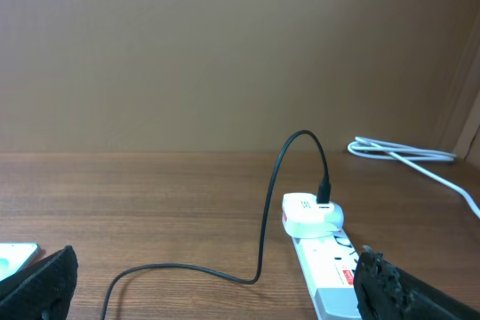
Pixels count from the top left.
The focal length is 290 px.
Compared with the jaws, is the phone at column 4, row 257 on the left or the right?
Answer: left
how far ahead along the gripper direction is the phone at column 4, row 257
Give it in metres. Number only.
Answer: 0.19
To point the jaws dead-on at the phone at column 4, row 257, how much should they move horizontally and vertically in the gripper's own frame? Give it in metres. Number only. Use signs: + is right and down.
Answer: -0.26, 0.18
